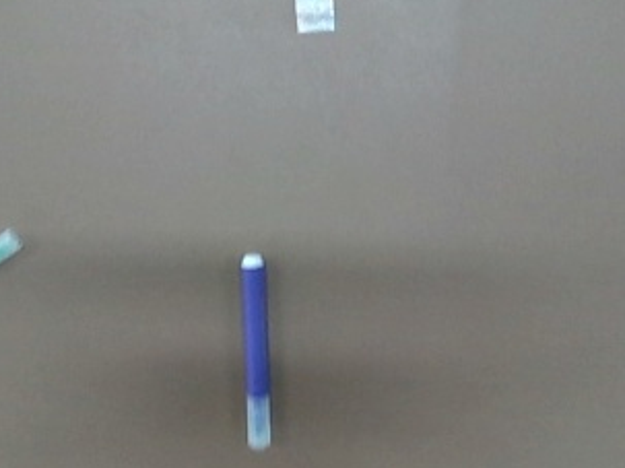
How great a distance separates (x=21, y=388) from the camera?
1.790 feet

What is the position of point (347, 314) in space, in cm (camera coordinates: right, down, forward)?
(2.3, 5.4, 54.0)

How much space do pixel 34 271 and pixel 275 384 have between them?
181 millimetres

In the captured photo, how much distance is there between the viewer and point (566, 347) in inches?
21.51

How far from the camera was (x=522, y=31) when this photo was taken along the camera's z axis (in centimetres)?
51.2

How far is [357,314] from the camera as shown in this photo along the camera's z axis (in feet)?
1.773

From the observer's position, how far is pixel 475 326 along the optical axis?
0.543 metres

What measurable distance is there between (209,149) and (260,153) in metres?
0.034

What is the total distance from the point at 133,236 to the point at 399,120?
19.1cm

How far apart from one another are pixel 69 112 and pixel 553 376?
1.210 ft

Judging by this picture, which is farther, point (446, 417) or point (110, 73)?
point (446, 417)

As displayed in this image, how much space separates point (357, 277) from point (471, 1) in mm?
192

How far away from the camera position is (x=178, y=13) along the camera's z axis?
506mm

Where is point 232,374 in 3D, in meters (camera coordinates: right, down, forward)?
(-0.056, 0.096, 0.546)

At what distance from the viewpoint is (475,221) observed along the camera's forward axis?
1.743 feet

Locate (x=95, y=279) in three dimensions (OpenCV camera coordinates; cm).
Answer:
(-14.7, 3.1, 53.4)

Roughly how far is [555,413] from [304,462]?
175 millimetres

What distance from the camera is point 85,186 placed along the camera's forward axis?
52.3 cm

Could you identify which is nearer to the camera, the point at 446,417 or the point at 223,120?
the point at 223,120

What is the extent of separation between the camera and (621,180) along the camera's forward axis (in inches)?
20.79

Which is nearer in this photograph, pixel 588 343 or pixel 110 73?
pixel 110 73
